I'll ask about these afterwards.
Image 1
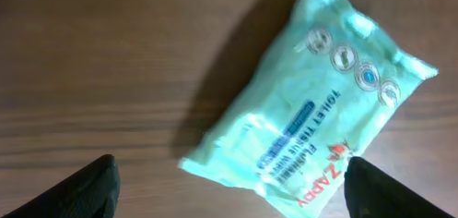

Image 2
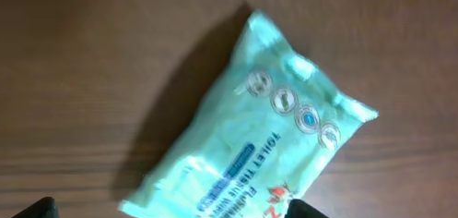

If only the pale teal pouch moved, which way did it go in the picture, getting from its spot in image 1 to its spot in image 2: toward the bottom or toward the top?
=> toward the bottom
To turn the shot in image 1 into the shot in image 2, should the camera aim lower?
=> no
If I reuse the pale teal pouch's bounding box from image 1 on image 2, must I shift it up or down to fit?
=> down
